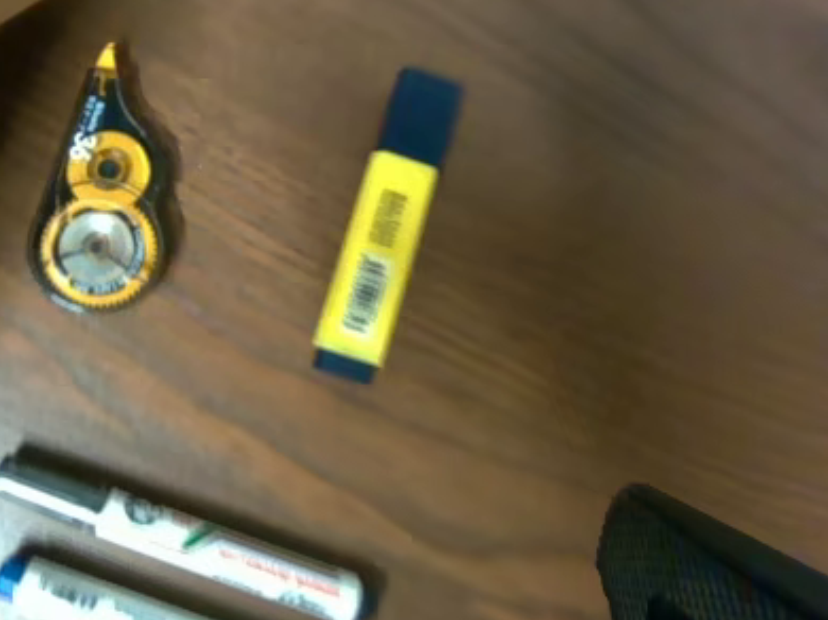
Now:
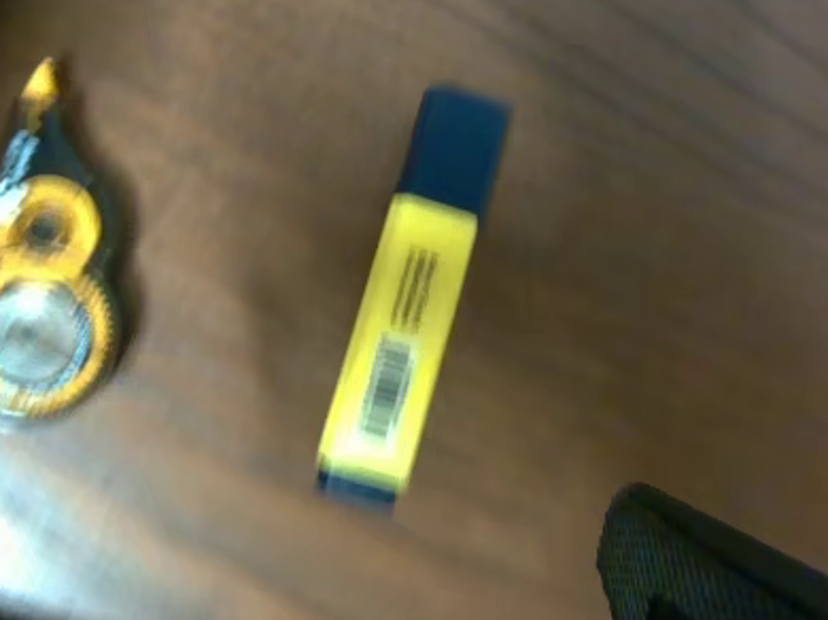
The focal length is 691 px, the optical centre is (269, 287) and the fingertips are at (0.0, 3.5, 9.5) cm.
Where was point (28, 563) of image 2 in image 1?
[92, 420]
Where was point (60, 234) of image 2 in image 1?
[120, 175]
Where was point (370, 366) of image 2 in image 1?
[353, 277]
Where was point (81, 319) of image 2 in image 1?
[135, 238]
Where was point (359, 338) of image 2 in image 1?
[345, 256]
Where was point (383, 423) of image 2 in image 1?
[364, 317]
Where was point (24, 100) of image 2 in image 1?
[94, 73]
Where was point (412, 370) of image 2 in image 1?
[387, 280]
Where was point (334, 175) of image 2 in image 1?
[329, 134]
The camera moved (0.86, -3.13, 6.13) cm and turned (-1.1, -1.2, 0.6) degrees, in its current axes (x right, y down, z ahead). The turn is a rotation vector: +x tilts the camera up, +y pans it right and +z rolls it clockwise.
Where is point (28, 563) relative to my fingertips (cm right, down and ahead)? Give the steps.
In image 1: (92, 420)
Lens distortion: small
Without the rotation = (92, 420) rotated by (1.1, 1.2, -0.6) degrees = (109, 407)
Shift in y = 407 - 563 = -156 px
Pixels from centre = 407 - 287 = 120 px
Depth = (focal length · move down - pixels from centre · move ahead) / shift = (691 · (-3.13) - 120 · 6.13) / (-156) = (-2162.83 - 735.6) / (-156) = -2898.43 / (-156) = 18.6 cm
Right of the camera = (x - centre x) · depth / focal length = (28 - 269) · 18.6 / 691 = -6.5 cm
Down from the camera = (y - centre y) · depth / focal length = (563 - 287) · 18.6 / 691 = 7.4 cm
From the fingertips = (right, down, depth) - fingertips = (-6.5, 7.4, 18.6) - (0.0, 3.5, 9.5) = (-6.5, 3.9, 9.1) cm
Between the fingers? no
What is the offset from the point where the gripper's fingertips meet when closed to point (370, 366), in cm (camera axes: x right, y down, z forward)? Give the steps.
In image 1: (353, 277)
Lens distortion: small
Without the rotation = (353, 277) rotated by (1.1, 1.2, -0.6) degrees = (368, 263)
Shift in y = 263 - 366 = -103 px
Pixels from centre = 263 - 287 = -24 px
Depth = (focal length · move down - pixels from centre · move ahead) / shift = (691 · (-3.13) - (-24) · 6.13) / (-103) = (-2162.83 - (-147.12)) / (-103) = -2015.71 / (-103) = 19.6 cm
Right of the camera = (x - centre x) · depth / focal length = (370 - 269) · 19.6 / 691 = 2.9 cm
Down from the camera = (y - centre y) · depth / focal length = (366 - 287) · 19.6 / 691 = 2.2 cm
From the fingertips = (right, down, depth) - fingertips = (2.9, 2.2, 19.6) - (0.0, 3.5, 9.5) = (2.9, -1.3, 10.1) cm
Between the fingers? no
